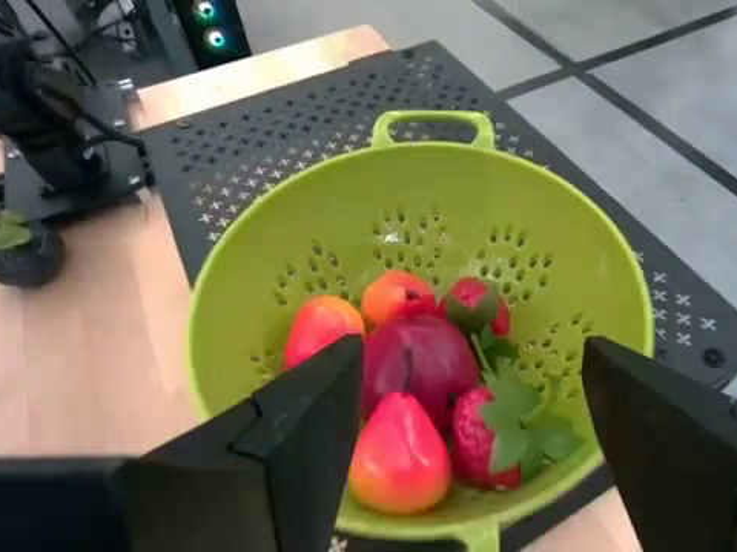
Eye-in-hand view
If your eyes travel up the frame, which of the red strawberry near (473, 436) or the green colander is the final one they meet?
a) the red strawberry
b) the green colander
b

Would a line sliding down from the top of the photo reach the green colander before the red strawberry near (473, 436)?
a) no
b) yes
b

